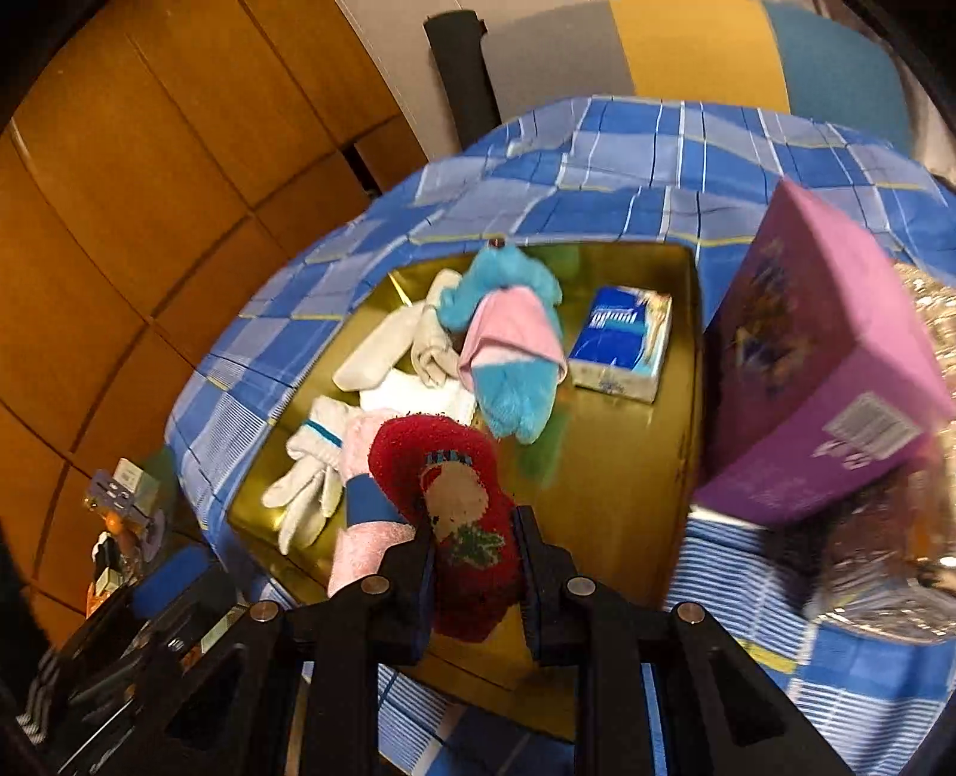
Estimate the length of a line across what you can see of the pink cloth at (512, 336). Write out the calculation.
Physical size ≈ 5.5 cm
Edge pixels: (464, 342), (554, 332)
Size in pixels = sqrt((554 - 464)^2 + (342 - 332)^2) = 91 px
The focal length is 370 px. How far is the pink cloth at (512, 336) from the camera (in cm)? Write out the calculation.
Depth = focal length * physical size / size in pixels = 370 * 5.5 / 91 = 22.4 cm
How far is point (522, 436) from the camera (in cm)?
19.4
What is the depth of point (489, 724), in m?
0.13
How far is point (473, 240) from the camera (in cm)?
40.2
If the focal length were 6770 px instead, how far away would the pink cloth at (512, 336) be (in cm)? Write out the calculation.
Depth = focal length * physical size / size in pixels = 6770 * 5.5 / 91 = 409.2 cm
